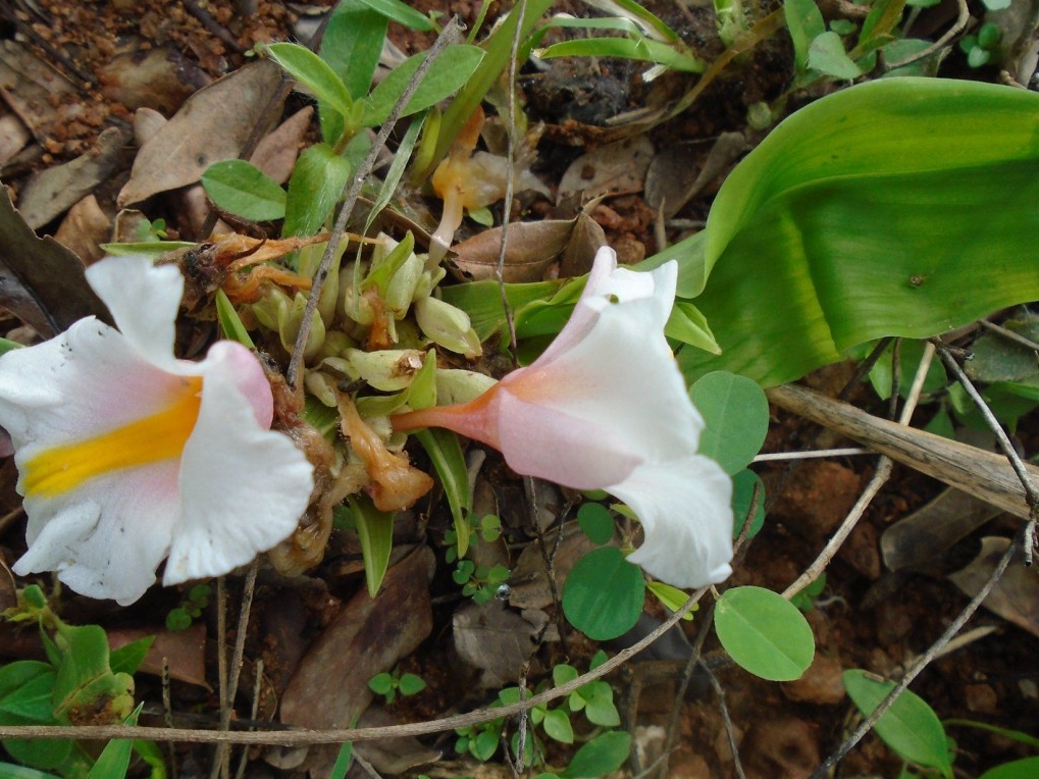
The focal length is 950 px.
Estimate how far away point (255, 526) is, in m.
0.133
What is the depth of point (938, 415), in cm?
22.8
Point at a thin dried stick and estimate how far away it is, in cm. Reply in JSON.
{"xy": [357, 191], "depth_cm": 16.7}
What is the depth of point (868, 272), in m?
0.185
